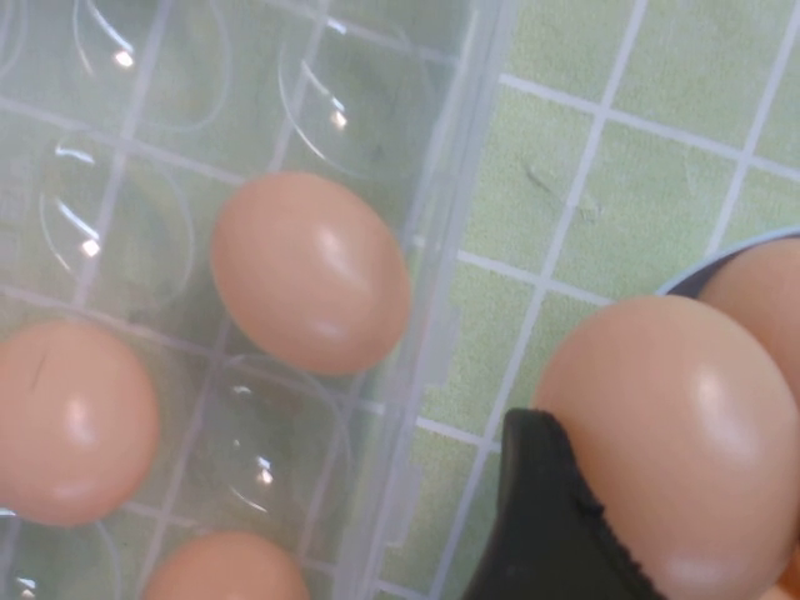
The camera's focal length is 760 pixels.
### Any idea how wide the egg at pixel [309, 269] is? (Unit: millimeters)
50

